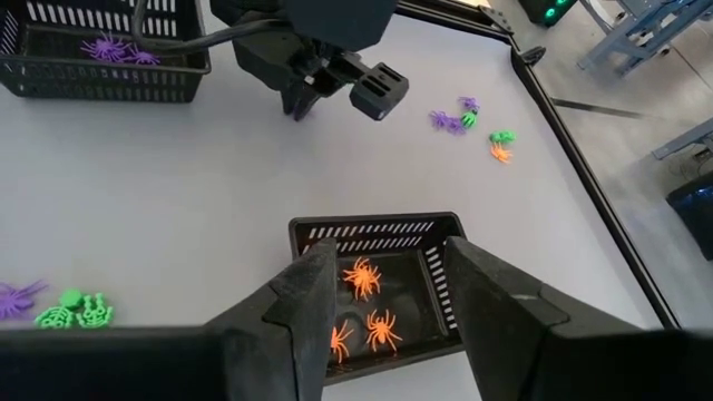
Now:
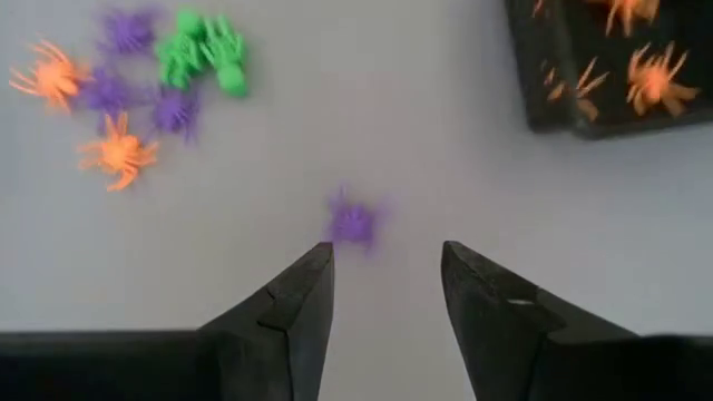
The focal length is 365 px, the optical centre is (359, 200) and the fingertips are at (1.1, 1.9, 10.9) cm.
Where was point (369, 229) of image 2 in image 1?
out of view
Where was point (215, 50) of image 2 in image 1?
[88, 320]
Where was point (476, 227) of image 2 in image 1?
out of view
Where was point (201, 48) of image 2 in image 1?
[76, 317]
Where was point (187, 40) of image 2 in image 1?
[66, 311]
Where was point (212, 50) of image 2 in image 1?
[85, 318]
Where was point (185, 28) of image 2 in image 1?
[67, 303]
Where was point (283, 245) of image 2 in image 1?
out of view
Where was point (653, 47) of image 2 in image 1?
[379, 312]
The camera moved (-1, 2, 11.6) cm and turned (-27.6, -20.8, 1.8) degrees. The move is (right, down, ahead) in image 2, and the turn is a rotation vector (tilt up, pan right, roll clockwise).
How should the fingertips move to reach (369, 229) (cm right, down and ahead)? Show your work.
In image 1: out of view, so can't triangulate
Depth ≈ 17.6 cm
Right of the camera = (x − centre x) × depth ÷ focal length = (369 − 359) × 17.6 ÷ 365 = 0.5 cm
Down from the camera = (y − centre y) × depth ÷ focal length = (229 − 200) × 17.6 ÷ 365 = 1.4 cm
Offset = (right, down, depth) − fingertips = (0.5, 1.4, 17.6) − (1.1, 1.9, 10.9) = (-0.6, -0.5, 6.7) cm
Would the fingertips close on that exact spot? no
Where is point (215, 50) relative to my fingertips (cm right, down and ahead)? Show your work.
In image 1: (88, 320)
Lens distortion: small
With the camera's turn undone = (88, 320) rotated by (27.6, 20.8, -1.8) degrees = (263, 138)
Parallax in y = 138 − 50 = 88 px
Pixels from centre = 138 − 200 = -62 px
Depth = (focal length × move down − pixels from centre × move ahead) ÷ parallax = (365 × 2 − (-62) × 11.6) ÷ 88 = (730 − (-719.2)) ÷ 88 = 1449.2 ÷ 88 = 16.5 cm
Right of the camera = (x − centre x) × depth ÷ focal length = (215 − 359) × 16.5 ÷ 365 = -6.5 cm
Down from the camera = (y − centre y) × depth ÷ focal length = (50 − 200) × 16.5 ÷ 365 = -6.8 cm
Offset = (right, down, depth) − fingertips = (-6.5, -6.8, 16.5) − (1.1, 1.9, 10.9) = (-7.6, -8.7, 5.6) cm
Would the fingertips close on that exact spot? no
